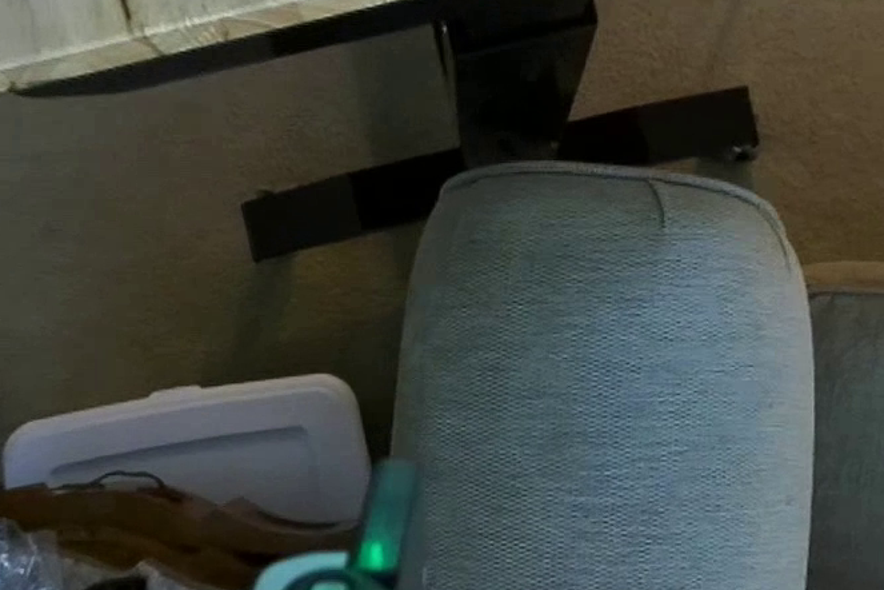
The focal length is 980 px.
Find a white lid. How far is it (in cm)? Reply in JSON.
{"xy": [248, 441], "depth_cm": 109.7}
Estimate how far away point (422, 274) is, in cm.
61.8
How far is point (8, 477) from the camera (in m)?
1.112
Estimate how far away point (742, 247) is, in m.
0.605
